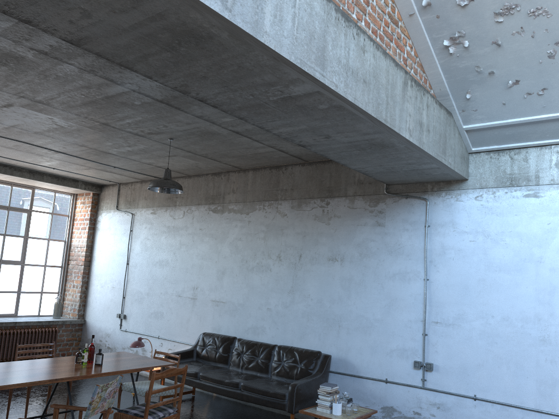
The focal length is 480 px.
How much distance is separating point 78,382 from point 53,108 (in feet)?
16.5

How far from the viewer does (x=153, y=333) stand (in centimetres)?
937

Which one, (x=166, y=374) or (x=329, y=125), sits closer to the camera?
(x=329, y=125)

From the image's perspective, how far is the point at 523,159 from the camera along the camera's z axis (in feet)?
19.0

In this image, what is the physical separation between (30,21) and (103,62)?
1.67 m

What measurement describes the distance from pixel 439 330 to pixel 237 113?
3845 millimetres

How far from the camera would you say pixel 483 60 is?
5.01 m

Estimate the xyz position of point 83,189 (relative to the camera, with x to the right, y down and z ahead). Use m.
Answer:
(-4.40, -0.46, 10.88)

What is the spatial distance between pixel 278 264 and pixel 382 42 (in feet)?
13.8

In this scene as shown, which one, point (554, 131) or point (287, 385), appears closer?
point (554, 131)

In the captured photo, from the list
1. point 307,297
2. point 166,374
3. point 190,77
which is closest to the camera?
point 190,77

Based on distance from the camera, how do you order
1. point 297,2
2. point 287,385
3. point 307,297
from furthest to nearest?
point 307,297 > point 287,385 > point 297,2

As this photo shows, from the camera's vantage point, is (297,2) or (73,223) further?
(73,223)

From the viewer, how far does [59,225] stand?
11.3 metres

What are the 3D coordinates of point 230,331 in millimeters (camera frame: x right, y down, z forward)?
(-836, 2065, 8194)

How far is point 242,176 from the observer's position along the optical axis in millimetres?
8564

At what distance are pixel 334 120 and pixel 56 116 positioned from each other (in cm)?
391

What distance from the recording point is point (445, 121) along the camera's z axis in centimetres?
553

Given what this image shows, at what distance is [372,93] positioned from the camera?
4063 mm

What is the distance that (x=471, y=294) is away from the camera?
5.92m

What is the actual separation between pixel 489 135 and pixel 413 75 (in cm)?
146

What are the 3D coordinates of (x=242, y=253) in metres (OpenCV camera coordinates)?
(-0.63, 0.75, 8.29)

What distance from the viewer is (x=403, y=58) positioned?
488cm
